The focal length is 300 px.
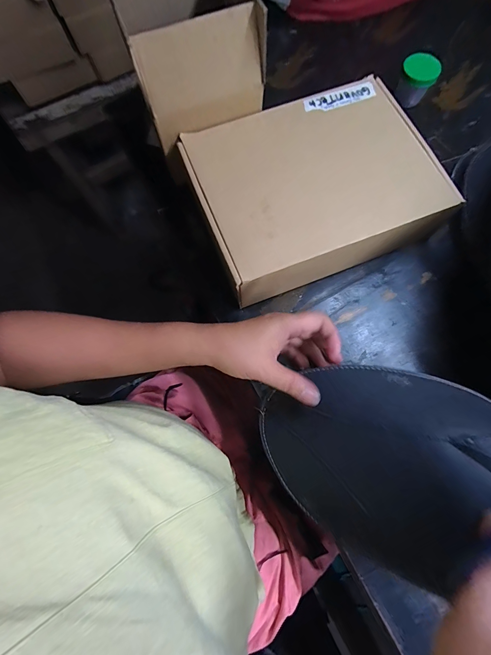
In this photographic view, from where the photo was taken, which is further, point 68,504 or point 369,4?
point 369,4

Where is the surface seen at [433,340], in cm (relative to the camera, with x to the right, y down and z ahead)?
(22.3, 1.5, 35.9)

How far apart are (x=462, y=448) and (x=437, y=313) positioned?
19.2cm

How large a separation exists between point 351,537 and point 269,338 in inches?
7.64

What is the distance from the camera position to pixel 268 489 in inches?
17.02

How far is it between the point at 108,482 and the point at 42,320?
17.9 centimetres

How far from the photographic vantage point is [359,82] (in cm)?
37.6

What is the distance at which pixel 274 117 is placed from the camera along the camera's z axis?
1.193 feet

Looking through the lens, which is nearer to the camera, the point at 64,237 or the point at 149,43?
the point at 149,43

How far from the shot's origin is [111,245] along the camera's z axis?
1.366 metres

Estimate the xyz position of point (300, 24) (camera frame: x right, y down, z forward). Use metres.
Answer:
(0.095, -0.523, 0.521)

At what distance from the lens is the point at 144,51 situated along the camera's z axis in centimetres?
27.2

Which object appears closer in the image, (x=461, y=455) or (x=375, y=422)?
(x=461, y=455)

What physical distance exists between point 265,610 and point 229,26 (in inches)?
25.55

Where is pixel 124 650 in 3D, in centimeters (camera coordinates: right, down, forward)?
(-5.9, 15.7, 14.7)

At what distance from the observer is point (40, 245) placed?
4.450ft

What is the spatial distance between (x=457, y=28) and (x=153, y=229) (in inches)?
44.21

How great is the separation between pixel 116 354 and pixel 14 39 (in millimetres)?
847

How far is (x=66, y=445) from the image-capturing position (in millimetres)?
183

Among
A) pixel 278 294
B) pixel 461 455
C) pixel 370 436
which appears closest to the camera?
pixel 461 455

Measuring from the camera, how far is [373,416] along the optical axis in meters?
0.268

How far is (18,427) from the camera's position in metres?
0.172

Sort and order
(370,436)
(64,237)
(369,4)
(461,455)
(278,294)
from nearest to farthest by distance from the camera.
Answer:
(461,455) → (370,436) → (278,294) → (369,4) → (64,237)
